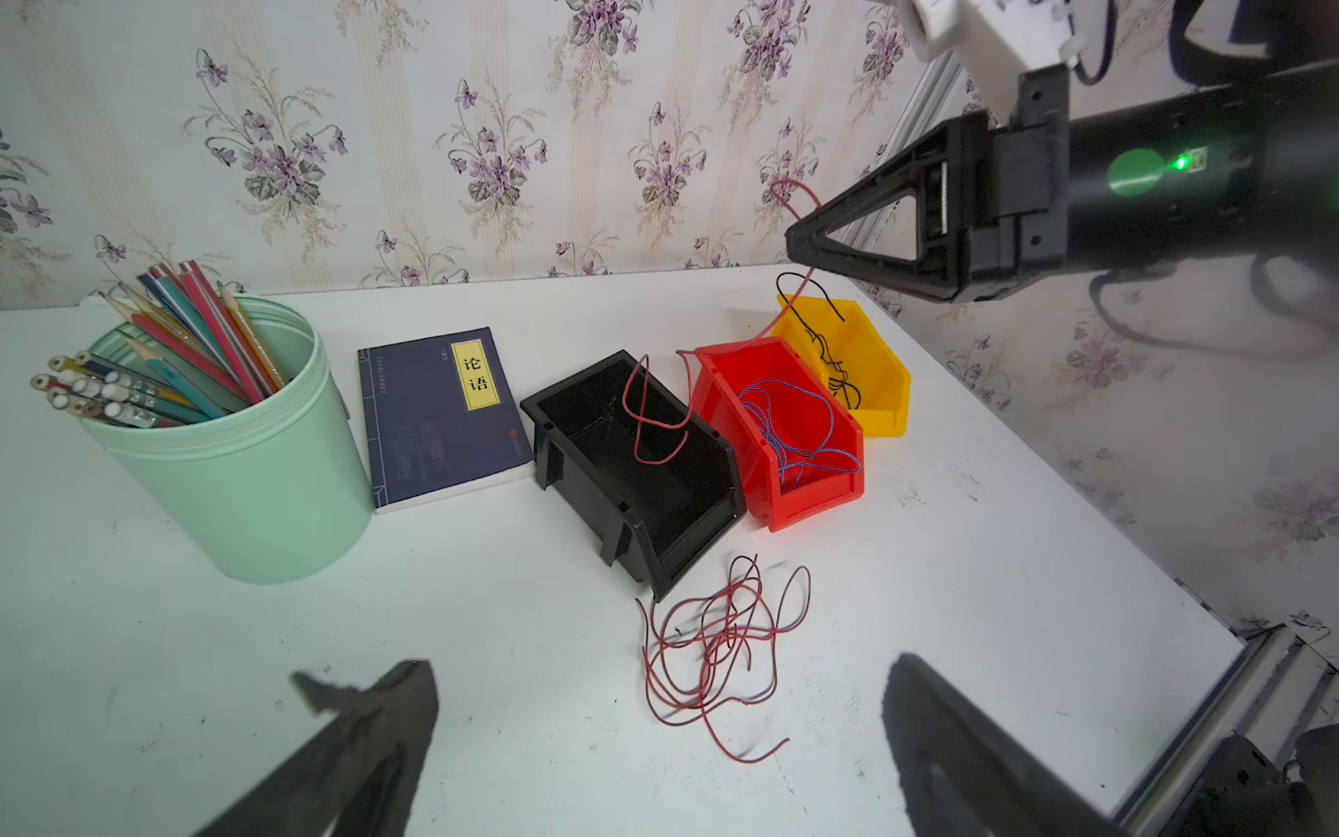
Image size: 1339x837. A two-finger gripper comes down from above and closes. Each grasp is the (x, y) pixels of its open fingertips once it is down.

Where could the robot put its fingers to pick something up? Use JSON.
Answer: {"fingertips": [[524, 475], [582, 444]]}

